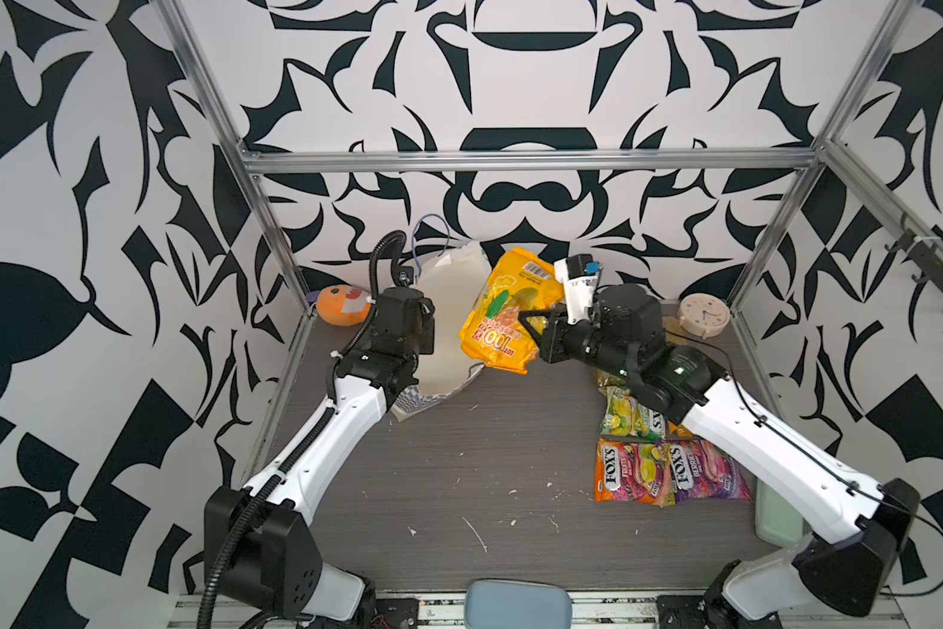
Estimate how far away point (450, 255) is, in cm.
93.3
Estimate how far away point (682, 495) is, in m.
0.88
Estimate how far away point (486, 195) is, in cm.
103.4
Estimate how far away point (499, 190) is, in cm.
102.3
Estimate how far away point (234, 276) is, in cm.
96.1
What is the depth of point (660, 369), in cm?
51.3
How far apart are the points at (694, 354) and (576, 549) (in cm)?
49.2
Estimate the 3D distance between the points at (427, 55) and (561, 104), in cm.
26.6
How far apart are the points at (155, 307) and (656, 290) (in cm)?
112.8
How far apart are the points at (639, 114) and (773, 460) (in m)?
0.73
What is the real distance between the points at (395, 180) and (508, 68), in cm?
33.5
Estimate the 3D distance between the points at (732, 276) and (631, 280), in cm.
26.8
